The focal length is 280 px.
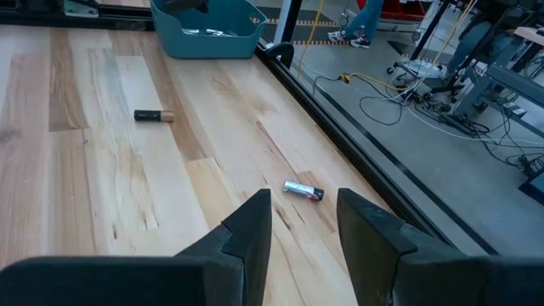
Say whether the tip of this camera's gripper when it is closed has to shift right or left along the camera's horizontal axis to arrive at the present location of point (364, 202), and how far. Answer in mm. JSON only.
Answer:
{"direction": "right", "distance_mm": 18}

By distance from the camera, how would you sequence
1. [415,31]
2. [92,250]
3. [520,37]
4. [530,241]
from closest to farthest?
[92,250] → [530,241] → [520,37] → [415,31]

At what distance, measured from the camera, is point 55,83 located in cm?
37.7

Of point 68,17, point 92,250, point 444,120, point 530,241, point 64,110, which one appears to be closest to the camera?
point 92,250

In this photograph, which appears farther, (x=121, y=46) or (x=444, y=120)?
(x=444, y=120)

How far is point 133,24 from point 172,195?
42.4 cm

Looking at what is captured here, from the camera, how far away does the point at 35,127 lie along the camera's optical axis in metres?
0.314

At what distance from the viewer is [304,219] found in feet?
1.023

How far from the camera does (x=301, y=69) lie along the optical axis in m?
2.601

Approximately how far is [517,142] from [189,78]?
305.4cm

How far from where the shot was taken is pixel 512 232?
1632 millimetres

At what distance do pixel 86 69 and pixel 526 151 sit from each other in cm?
314.6

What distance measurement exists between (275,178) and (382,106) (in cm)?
234.2

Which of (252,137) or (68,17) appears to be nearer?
(252,137)

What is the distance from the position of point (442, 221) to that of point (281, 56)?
148.0 centimetres

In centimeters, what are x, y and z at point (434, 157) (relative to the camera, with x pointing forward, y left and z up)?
(203.9, -118.6, -2.2)

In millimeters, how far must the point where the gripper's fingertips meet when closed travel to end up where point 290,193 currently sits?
228

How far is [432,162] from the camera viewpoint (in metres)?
1.974

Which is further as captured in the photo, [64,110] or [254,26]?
[254,26]

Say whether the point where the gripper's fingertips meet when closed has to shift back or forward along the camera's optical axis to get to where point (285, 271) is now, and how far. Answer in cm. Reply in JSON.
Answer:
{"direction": "forward", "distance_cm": 15.4}

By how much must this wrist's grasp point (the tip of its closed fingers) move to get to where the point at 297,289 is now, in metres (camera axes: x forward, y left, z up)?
(0.144, -0.010, -0.106)

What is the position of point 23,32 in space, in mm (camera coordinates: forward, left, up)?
(448, 417, 201)

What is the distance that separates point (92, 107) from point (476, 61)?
3.179 m

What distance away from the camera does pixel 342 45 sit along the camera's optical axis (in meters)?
3.373

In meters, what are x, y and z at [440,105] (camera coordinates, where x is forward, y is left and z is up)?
(2.737, -1.653, 0.492)

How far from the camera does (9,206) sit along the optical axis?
24.5 cm

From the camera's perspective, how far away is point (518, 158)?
2.312m
